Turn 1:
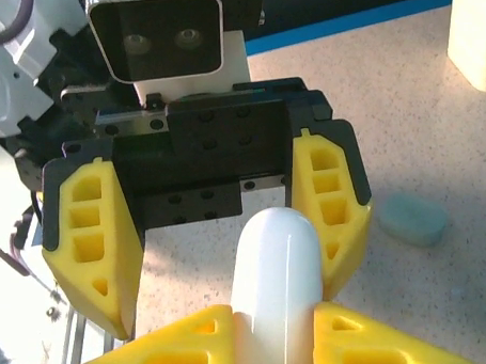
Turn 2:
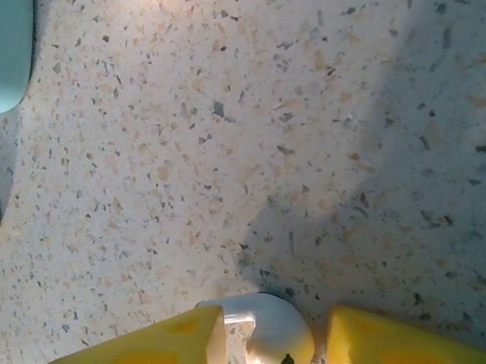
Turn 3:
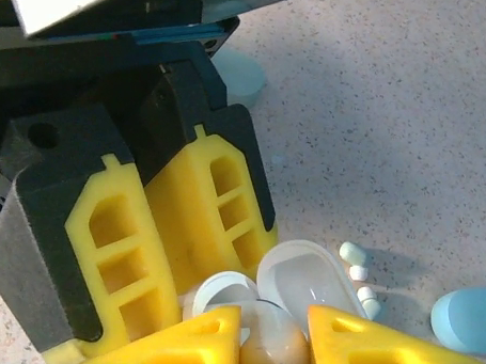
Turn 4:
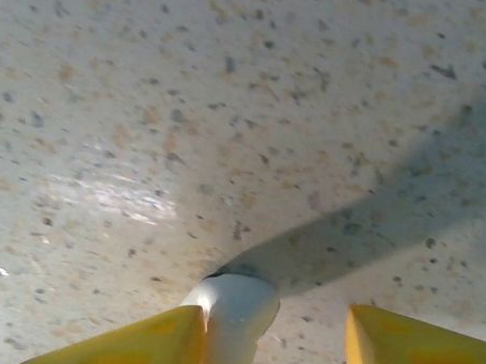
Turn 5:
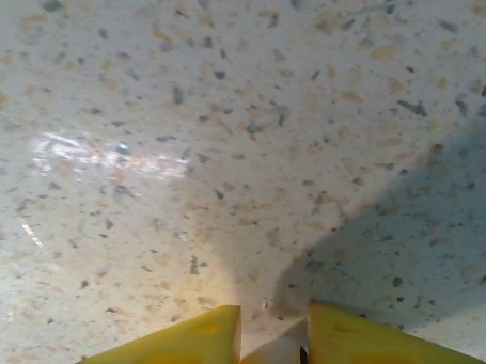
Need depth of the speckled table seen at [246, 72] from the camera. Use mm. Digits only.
73
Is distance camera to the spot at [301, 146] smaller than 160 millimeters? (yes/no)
yes
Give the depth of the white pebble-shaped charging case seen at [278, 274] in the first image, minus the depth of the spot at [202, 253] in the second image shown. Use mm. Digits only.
-20
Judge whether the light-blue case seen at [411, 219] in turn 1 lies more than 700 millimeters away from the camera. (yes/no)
no
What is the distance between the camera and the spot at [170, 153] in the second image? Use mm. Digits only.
117
